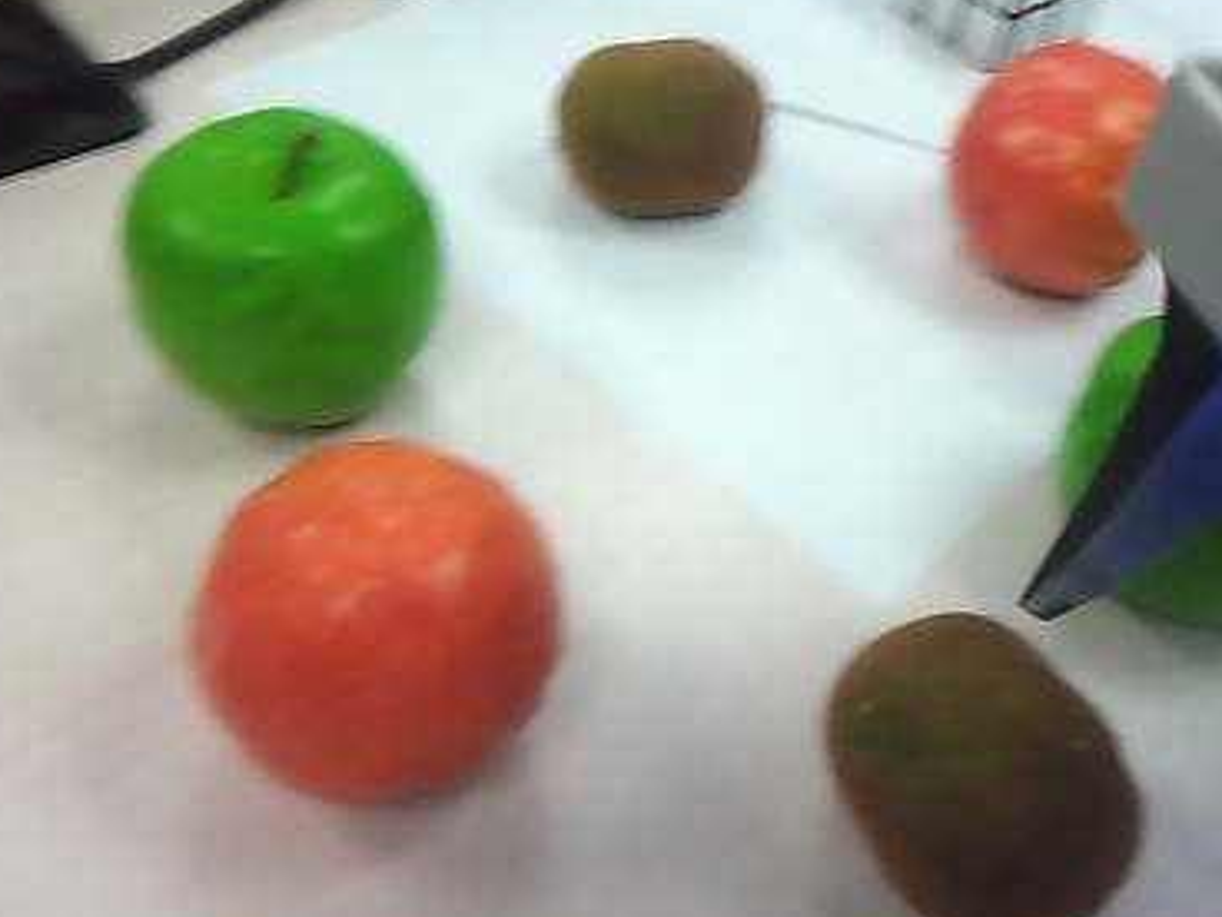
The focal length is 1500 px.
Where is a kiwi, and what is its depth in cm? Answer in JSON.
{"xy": [977, 769], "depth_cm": 30.3}
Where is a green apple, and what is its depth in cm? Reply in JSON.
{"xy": [283, 260], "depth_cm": 36.3}
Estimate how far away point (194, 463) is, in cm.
39.8
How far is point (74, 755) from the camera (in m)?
0.33
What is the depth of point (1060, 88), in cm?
45.5
